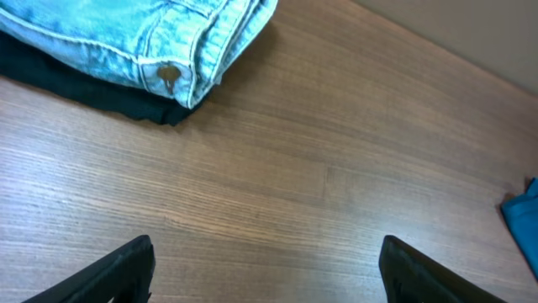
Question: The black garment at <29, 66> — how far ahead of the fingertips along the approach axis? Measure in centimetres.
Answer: Roughly 15.6 cm.

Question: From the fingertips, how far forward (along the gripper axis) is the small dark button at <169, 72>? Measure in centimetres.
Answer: Roughly 14.1 cm.

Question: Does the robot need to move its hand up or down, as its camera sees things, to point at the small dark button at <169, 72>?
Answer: Up.

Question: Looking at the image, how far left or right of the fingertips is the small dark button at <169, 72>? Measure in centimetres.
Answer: 7.5 cm left.

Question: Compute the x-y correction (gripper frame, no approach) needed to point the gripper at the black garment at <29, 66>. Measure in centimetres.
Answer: 19.4 cm left, 3.9 cm up.

